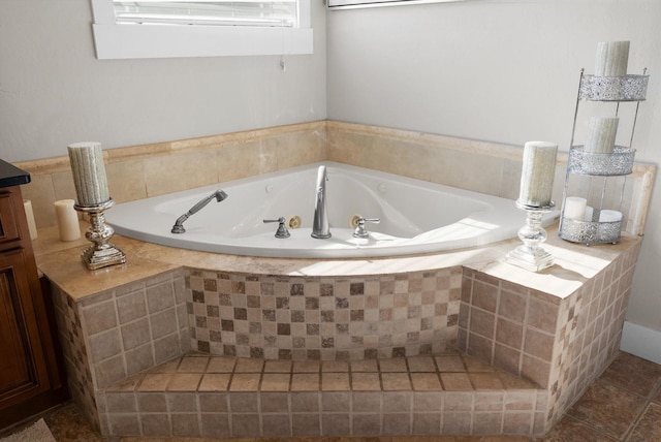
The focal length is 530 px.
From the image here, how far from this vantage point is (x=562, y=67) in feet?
7.22

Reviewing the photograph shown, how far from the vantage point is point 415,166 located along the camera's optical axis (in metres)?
2.83

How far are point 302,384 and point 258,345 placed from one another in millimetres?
216

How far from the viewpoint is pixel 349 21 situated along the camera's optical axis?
299cm

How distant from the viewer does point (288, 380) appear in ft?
5.71

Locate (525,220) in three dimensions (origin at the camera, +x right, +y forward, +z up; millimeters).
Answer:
(797, 2186, 2)

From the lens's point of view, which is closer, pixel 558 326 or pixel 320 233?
pixel 558 326

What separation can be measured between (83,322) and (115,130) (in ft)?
3.57

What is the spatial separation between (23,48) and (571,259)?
222 centimetres

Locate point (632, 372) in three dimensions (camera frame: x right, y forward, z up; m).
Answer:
(1.18, 2.08, -0.59)

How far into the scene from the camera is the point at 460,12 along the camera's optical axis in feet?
8.18

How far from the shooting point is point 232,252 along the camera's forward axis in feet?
6.16

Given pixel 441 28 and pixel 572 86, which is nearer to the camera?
pixel 572 86

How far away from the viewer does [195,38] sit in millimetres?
2559

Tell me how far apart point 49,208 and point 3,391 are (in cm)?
82

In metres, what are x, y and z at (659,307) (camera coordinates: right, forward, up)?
(1.29, 2.10, -0.34)

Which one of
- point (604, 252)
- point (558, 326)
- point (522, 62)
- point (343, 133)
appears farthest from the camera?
point (343, 133)

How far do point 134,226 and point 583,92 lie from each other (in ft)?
5.83

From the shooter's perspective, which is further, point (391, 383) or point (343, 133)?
point (343, 133)

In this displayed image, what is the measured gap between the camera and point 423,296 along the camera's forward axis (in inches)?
71.3

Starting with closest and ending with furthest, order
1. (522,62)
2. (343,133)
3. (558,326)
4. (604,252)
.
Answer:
1. (558,326)
2. (604,252)
3. (522,62)
4. (343,133)

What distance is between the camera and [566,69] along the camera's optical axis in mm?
2191

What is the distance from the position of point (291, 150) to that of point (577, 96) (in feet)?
5.17
